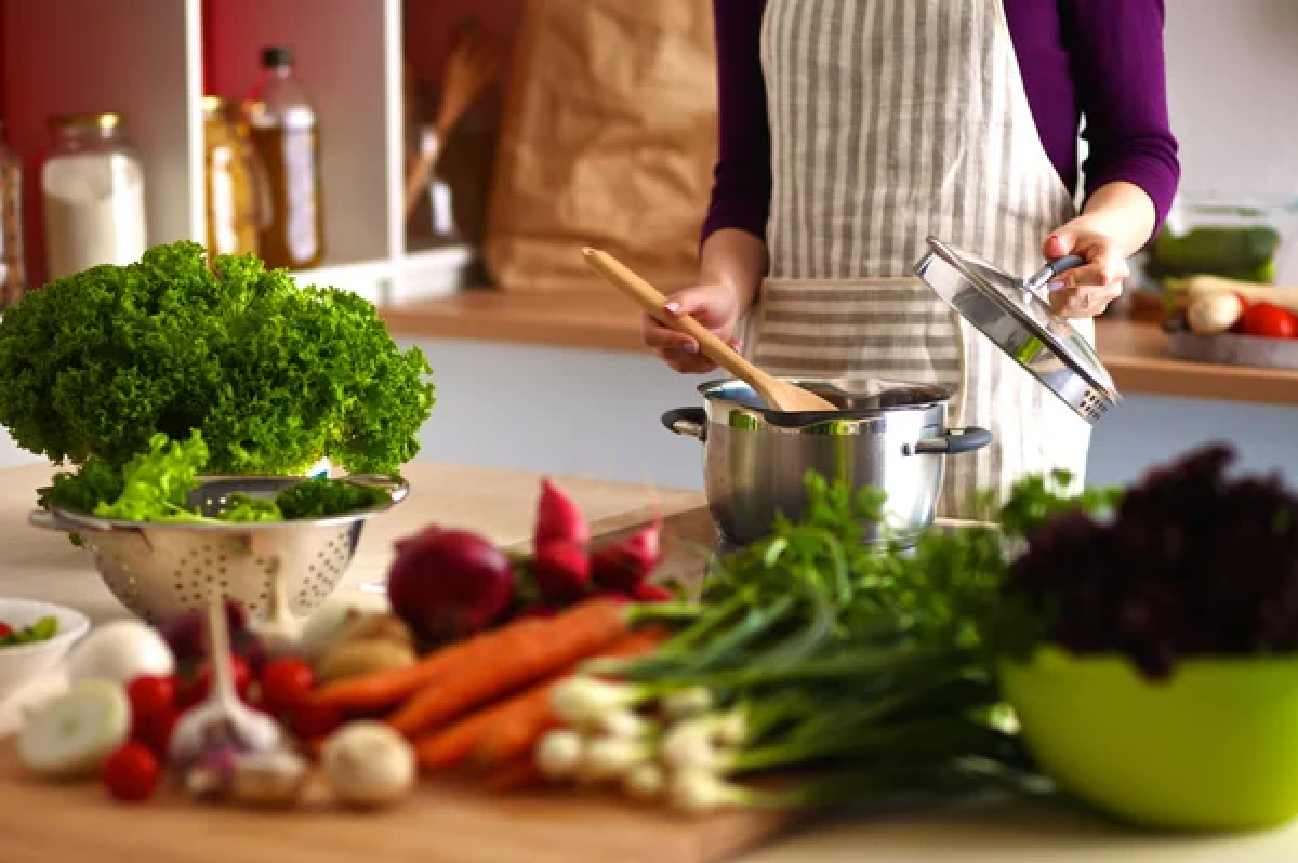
**Question:** how big is the stainless steel pot lengthwise
A. 0.2ft
B. 0.8ft
C. 0.1ft
D. 0.4ft
**Answer:** B. 0.8ft

**Question:** Give the depth of the wooden spoon near (706, 338) relative to the camera.
A. 4.3ft
B. 7.5ft
**Answer:** B. 7.5ft

**Question:** How much does the tall bottle near (286, 163) measure along its longest side?
A. 1.8ft
B. 0.5ft
C. 1.0ft
**Answer:** C. 1.0ft

**Question:** What does the carrot near (513, 714) measure across, in feet?
**Answer:** 0.1ft

